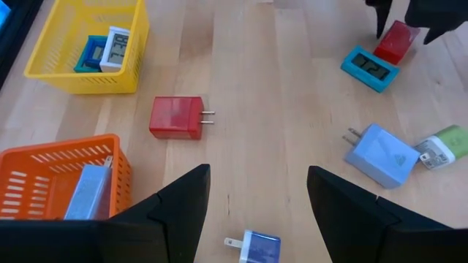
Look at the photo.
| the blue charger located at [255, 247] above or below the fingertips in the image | below |
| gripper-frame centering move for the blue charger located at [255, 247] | right: 0.7 cm, then down: 11.1 cm |
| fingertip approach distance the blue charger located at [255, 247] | 6.6 cm |
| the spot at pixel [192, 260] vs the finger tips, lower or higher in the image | lower |
